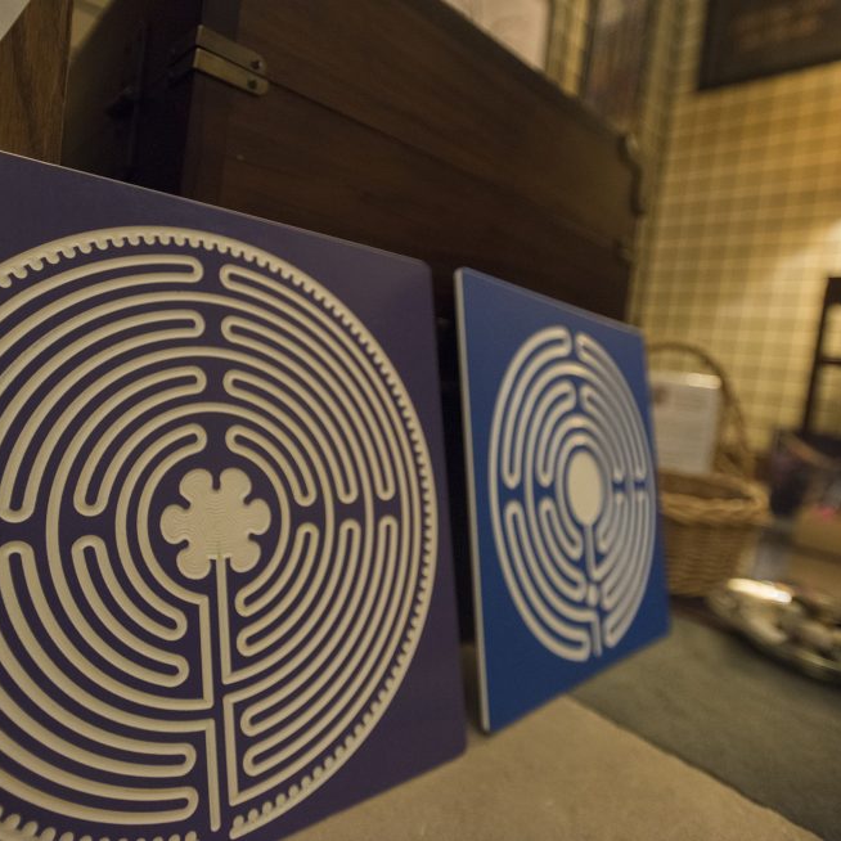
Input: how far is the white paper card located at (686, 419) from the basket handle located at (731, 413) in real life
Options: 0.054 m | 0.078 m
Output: 0.054 m
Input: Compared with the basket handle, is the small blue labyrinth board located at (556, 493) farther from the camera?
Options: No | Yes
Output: No
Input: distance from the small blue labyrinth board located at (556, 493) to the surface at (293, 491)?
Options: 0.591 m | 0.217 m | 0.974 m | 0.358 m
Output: 0.217 m
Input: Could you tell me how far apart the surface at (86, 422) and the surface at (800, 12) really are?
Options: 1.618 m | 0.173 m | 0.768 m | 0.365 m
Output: 1.618 m
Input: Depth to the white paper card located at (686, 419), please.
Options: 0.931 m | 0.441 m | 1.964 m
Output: 0.931 m
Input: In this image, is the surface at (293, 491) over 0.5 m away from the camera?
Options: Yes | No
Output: No
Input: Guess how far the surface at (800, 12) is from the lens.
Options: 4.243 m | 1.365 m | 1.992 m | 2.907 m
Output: 1.365 m
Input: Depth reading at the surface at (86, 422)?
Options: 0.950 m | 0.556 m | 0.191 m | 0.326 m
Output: 0.326 m
